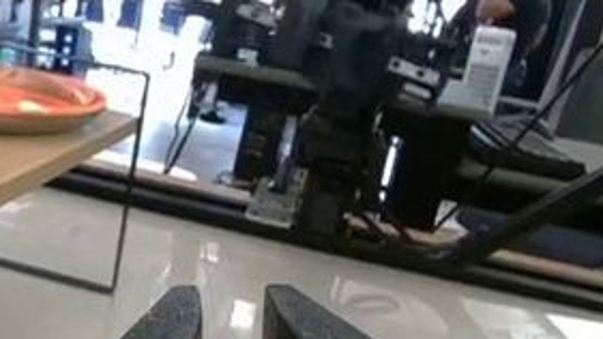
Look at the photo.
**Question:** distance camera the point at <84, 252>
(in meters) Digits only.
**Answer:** 0.611

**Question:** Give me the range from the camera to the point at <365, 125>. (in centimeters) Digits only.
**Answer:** 75.1

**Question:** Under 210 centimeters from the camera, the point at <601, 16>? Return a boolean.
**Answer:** false

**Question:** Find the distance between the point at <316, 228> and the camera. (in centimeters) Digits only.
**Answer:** 77.2

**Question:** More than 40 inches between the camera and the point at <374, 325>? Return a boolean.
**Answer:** false

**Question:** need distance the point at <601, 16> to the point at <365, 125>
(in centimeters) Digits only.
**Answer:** 484.6

